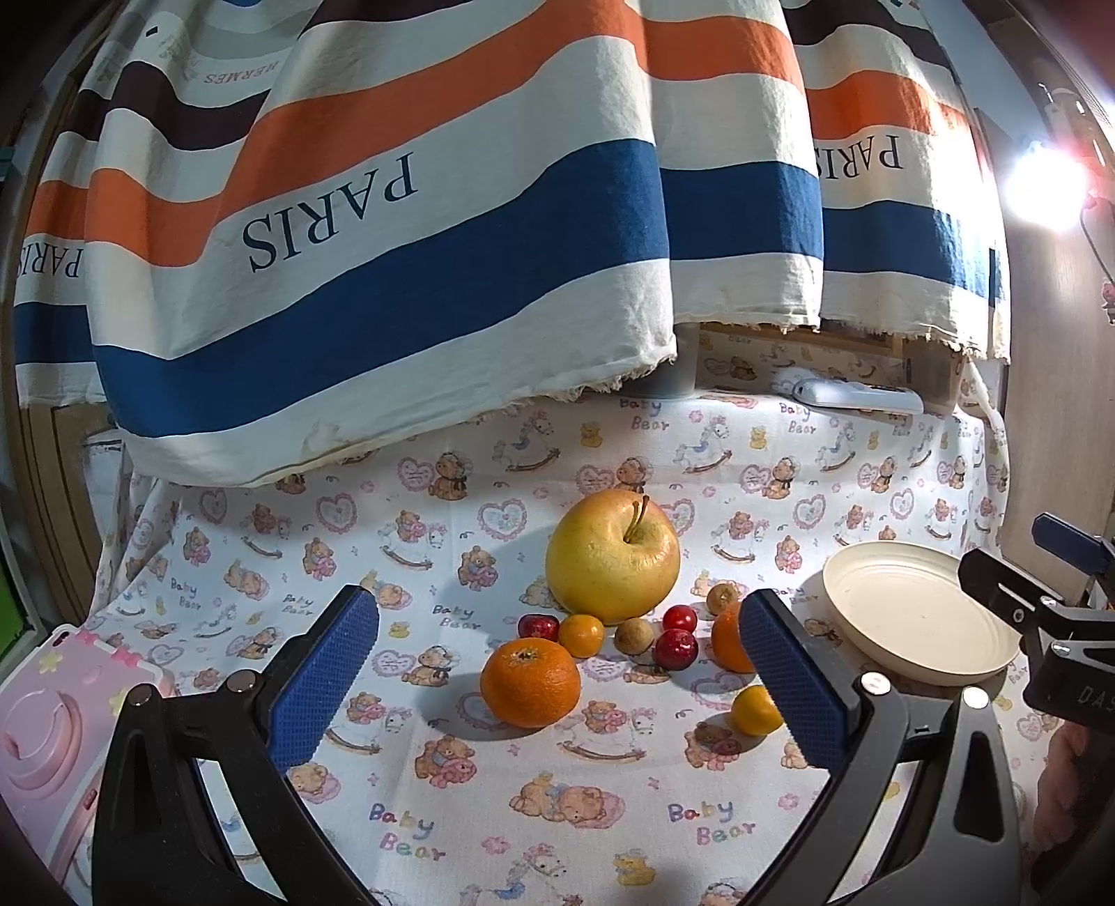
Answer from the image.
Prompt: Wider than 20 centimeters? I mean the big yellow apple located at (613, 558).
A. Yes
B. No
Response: B

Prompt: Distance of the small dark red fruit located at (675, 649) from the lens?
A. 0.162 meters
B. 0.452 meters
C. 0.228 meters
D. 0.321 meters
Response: C

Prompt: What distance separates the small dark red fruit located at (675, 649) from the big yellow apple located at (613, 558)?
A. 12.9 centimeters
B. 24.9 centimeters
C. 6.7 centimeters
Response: C

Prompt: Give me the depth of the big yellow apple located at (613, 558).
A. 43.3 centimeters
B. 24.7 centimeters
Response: B

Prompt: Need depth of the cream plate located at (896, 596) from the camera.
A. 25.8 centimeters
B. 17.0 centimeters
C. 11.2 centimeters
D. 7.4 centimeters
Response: A

